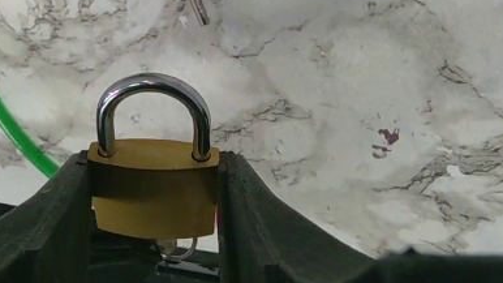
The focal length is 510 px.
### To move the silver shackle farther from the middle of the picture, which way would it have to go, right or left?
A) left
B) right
A

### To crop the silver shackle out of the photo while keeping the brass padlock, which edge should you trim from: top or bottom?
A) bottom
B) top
B

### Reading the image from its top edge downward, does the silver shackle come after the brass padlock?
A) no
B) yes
A

